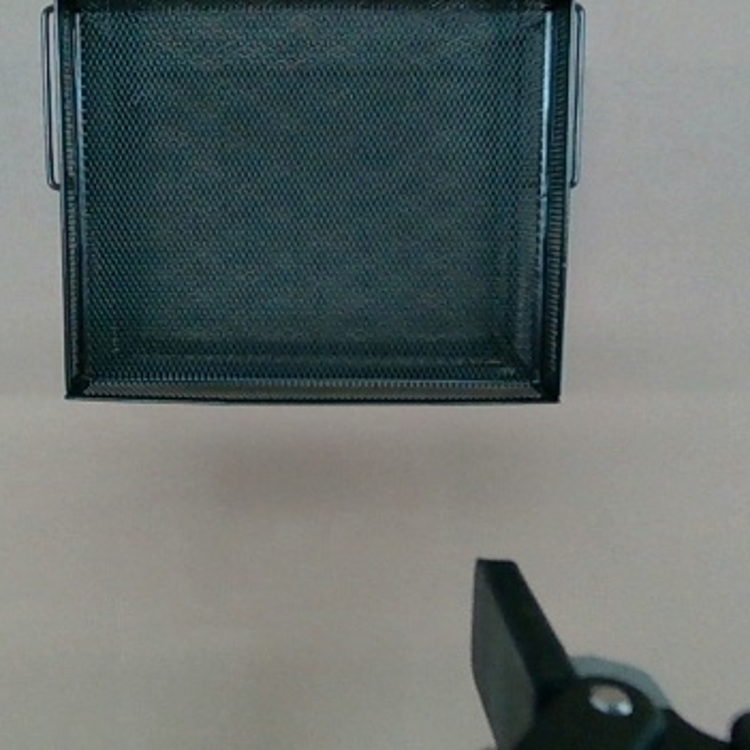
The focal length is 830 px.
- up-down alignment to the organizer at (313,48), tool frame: 16.3 centimetres up
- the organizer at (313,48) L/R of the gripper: Right
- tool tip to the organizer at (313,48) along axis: 39.6 centimetres
